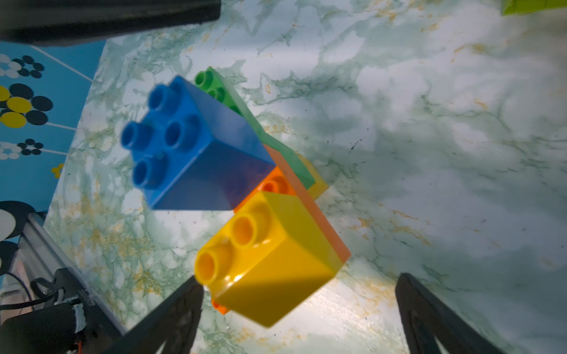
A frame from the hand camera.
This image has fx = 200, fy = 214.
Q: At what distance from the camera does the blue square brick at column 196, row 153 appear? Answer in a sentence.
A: In camera coordinates, the blue square brick at column 196, row 153 has a depth of 5.6 centimeters.
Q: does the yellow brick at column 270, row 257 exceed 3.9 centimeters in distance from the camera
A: yes
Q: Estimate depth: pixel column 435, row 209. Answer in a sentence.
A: Along the camera's viewing axis, pixel column 435, row 209 is 14.5 centimeters out.
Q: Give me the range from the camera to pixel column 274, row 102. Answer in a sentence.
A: The camera is separated from pixel column 274, row 102 by 21.5 centimeters.
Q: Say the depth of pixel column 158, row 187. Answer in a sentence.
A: The distance from the camera to pixel column 158, row 187 comes out to 5.9 centimeters.
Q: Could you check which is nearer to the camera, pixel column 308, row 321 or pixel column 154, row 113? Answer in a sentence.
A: Looking at pixel column 308, row 321 and pixel column 154, row 113, the camera sits closer to pixel column 154, row 113.
